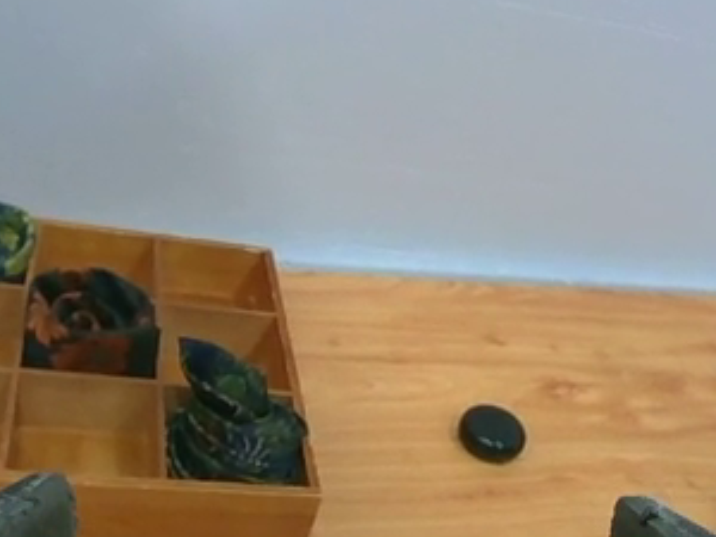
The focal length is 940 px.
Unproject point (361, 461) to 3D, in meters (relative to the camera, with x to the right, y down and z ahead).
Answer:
(0.002, 0.130, 0.619)

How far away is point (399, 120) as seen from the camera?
790 millimetres

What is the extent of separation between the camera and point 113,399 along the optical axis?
556 mm

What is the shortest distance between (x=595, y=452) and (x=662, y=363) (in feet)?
0.566

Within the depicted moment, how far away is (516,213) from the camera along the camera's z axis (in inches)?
34.71

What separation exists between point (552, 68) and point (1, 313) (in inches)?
19.04

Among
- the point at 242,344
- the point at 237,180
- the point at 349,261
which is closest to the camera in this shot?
the point at 242,344

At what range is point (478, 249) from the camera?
0.891m

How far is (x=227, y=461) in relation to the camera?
515 mm

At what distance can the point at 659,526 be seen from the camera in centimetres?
12.4

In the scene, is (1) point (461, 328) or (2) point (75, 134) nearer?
(2) point (75, 134)

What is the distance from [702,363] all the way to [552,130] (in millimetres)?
254

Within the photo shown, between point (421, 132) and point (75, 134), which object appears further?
point (421, 132)

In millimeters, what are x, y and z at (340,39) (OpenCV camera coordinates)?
(-14, -171, 734)

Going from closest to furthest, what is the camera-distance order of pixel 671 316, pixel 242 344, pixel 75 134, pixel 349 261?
pixel 242 344
pixel 75 134
pixel 349 261
pixel 671 316

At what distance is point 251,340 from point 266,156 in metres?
0.180

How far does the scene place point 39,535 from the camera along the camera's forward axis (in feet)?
0.428

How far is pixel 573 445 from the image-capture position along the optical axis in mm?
699

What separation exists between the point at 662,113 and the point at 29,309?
0.586 m

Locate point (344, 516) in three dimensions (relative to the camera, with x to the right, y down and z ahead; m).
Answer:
(-0.008, 0.156, 0.573)

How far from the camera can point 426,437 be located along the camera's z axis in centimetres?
66.0

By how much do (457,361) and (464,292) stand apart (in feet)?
0.360

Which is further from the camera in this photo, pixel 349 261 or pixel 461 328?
pixel 349 261
